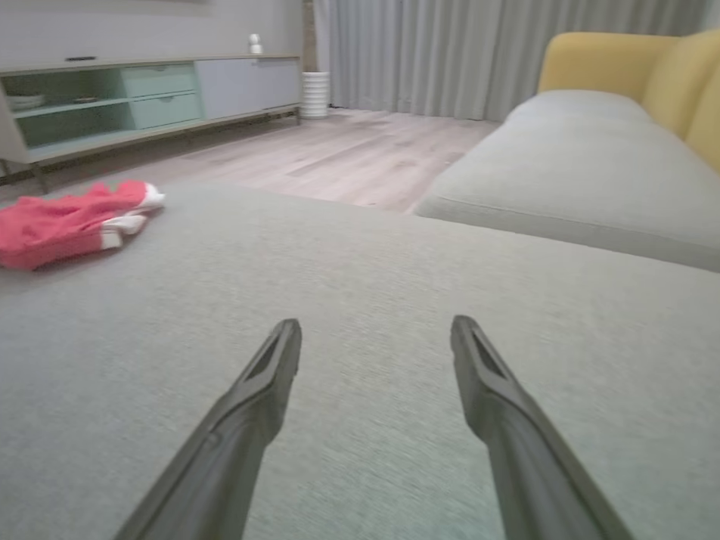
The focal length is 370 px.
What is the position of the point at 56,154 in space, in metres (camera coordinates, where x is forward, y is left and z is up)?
(1.702, 1.356, 0.515)

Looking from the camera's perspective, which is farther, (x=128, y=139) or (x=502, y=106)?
(x=502, y=106)

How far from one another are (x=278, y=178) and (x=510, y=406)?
1.98m

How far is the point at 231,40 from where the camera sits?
2835mm

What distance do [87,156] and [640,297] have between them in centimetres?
283.0

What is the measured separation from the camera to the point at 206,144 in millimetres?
2602

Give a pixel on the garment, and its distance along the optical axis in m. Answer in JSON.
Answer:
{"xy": [56, 224], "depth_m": 0.345}

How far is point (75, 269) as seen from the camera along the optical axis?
0.34 m

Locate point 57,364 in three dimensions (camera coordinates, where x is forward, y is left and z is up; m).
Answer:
(0.238, 0.196, -0.061)

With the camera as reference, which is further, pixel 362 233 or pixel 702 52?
pixel 702 52

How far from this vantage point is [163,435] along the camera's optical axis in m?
0.19

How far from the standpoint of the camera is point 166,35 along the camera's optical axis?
2.39 meters

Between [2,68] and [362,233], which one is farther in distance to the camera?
[2,68]

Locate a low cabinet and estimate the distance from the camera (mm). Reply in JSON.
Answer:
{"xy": [113, 94], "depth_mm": 1987}

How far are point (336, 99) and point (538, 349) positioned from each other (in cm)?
439.8

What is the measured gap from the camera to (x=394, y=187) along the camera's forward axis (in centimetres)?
179.9

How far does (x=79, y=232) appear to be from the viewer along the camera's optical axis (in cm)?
33.6

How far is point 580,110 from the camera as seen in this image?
4.755ft

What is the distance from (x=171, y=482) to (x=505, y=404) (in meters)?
0.06
